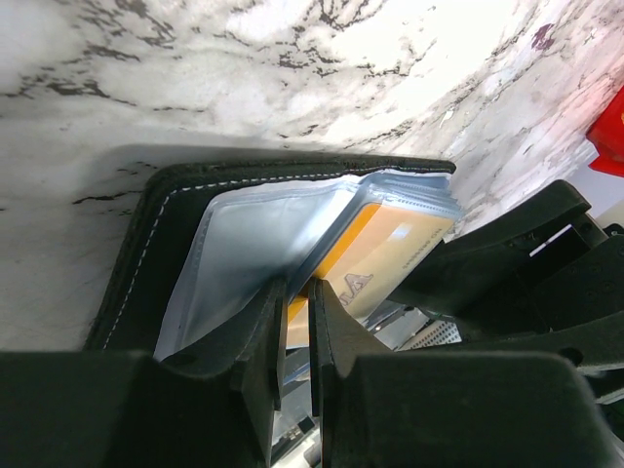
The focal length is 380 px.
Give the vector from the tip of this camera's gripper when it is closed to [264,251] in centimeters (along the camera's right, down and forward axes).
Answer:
(-0.8, -1.5, -3.6)

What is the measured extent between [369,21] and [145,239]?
0.065m

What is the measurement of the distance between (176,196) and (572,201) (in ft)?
0.634

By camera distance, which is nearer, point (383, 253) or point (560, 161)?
point (383, 253)

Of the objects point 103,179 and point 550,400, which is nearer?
point 550,400

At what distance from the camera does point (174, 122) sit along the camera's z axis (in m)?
0.069

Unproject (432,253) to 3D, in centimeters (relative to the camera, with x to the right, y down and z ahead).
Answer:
(6.2, 0.8, 20.4)

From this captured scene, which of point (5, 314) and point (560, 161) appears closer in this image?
point (5, 314)

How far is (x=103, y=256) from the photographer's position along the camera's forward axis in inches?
3.24

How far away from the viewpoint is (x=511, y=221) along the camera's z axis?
20.2cm

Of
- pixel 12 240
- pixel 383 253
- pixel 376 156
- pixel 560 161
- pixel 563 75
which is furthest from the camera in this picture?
pixel 560 161

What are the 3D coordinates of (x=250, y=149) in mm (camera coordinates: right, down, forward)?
(-15, -20, 87)

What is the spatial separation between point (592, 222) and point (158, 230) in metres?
0.209

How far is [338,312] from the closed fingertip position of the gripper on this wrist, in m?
0.046

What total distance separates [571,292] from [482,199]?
13.5cm

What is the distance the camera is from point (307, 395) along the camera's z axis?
52.1 centimetres

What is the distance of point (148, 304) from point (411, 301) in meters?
0.163

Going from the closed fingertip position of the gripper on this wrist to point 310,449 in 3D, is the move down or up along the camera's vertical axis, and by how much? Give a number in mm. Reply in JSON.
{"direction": "down", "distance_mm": 557}

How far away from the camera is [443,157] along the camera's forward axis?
173 mm

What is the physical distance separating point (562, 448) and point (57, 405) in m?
0.040

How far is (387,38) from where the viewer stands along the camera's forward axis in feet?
0.291

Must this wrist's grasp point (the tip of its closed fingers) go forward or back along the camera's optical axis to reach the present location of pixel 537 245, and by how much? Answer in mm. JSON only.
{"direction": "forward", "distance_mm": 52}

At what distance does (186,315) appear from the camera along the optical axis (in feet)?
0.329

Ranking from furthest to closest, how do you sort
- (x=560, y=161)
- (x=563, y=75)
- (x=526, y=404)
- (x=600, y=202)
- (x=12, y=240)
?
(x=600, y=202) > (x=560, y=161) > (x=563, y=75) > (x=12, y=240) > (x=526, y=404)

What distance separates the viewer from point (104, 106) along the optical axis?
59 mm

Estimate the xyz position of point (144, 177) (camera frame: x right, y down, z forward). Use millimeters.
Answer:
(-33, -12, 74)

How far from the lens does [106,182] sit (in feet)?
0.226
